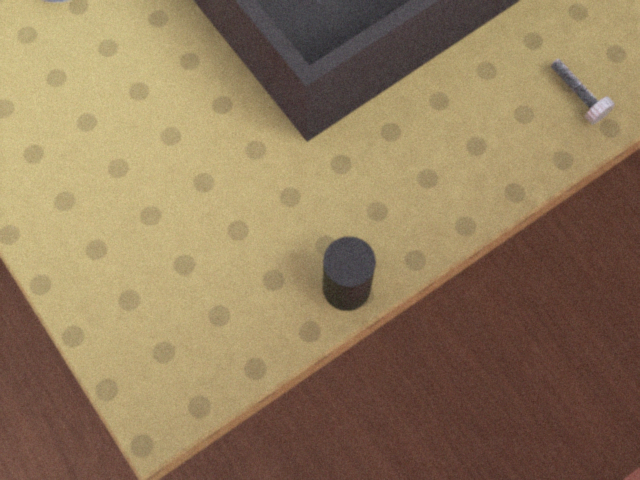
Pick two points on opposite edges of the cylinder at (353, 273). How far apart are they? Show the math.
Actual size: about 2.8 cm
Edges: (323, 273), (373, 273)
Apparent size = 373 - 323 = 50 px
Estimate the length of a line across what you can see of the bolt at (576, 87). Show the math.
Actual size: about 4.9 cm
Edges: (552, 63), (604, 115)
Apparent size = sqrt((604 - 552)^2 + (115 - 63)^2) = 74 px
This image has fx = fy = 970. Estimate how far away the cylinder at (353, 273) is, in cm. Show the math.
Distance = focal length * actual size / apparent size = 970 * 2.8 / 50 = 54.3 cm
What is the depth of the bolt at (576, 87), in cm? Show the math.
Distance = focal length * actual size / apparent size = 970 * 4.9 / 74 = 64.2 cm
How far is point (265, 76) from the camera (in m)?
0.613
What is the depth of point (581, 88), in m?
0.622
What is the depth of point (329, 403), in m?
1.386
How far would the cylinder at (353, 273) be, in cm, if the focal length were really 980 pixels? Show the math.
Distance = focal length * actual size / apparent size = 980 * 2.8 / 50 = 54.9 cm
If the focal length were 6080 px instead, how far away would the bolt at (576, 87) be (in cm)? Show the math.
Distance = focal length * actual size / apparent size = 6080 * 4.9 / 74 = 402.6 cm
